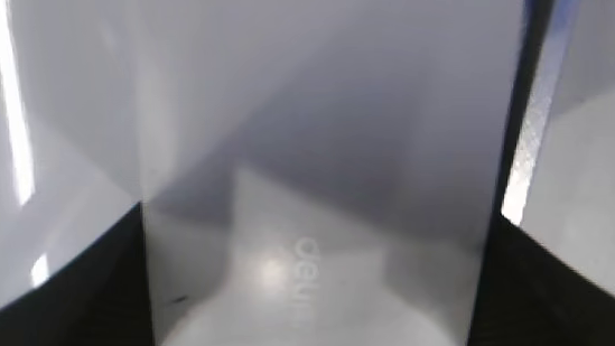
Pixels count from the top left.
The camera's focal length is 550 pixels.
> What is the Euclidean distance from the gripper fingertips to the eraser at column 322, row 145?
3.7 cm.
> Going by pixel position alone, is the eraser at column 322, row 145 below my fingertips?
No.
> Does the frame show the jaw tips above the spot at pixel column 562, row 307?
Yes.
